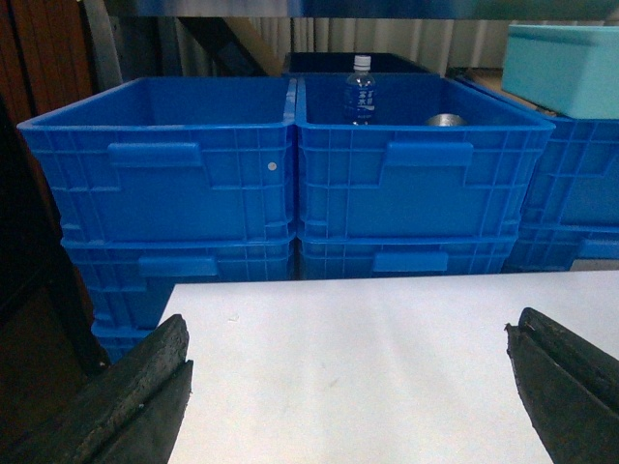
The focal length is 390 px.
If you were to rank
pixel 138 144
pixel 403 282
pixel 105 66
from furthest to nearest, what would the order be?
pixel 105 66, pixel 403 282, pixel 138 144

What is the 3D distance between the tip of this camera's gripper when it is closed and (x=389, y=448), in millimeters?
284

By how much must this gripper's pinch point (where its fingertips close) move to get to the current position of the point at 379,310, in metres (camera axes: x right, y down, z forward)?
(0.068, 0.062, 0.389)

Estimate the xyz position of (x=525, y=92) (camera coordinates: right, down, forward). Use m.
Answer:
(0.315, -0.229, 0.588)

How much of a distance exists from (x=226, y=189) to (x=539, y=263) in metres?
0.48

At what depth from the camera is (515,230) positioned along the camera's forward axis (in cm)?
54.2

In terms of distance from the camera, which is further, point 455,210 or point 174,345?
point 455,210

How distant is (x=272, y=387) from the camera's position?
1.274 feet

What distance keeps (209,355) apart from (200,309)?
7.8cm

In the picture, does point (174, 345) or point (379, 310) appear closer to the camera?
point (174, 345)

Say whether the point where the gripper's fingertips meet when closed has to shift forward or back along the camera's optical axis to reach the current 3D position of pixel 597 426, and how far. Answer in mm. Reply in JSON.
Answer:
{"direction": "back", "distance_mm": 29}

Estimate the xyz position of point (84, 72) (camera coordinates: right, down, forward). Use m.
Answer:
(-0.466, -0.341, 0.775)

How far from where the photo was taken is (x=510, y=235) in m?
0.55

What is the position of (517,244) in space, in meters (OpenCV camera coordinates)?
(0.303, 0.002, 0.590)

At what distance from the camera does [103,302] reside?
0.57 m

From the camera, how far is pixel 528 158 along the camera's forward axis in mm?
487

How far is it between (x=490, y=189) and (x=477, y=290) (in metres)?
0.14

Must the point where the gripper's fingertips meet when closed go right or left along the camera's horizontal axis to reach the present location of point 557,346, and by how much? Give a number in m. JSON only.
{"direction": "right", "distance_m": 0.044}

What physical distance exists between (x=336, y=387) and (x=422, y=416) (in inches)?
3.34

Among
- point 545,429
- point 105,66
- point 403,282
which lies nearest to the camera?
point 545,429

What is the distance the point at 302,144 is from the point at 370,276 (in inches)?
8.47

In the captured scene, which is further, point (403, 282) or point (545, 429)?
point (403, 282)

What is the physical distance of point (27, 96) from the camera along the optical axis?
30.11 inches

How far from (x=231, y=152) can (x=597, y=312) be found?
0.49m

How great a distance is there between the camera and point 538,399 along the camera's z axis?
0.09 m

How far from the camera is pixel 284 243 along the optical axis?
52.2 centimetres

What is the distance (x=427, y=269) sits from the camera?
547 millimetres
